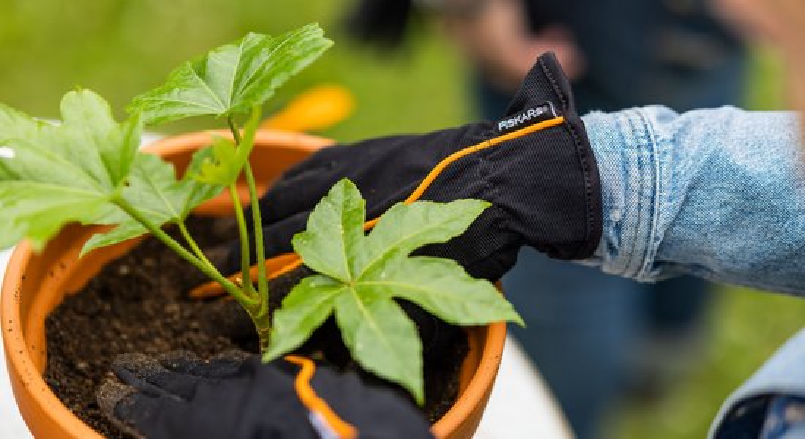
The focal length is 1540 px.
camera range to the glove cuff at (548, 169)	87.0 cm.
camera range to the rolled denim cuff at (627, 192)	88.0 cm.
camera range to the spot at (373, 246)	80.1 cm.
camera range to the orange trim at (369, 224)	88.5 cm.
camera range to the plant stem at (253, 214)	81.8 cm.
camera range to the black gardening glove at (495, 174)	87.6 cm.
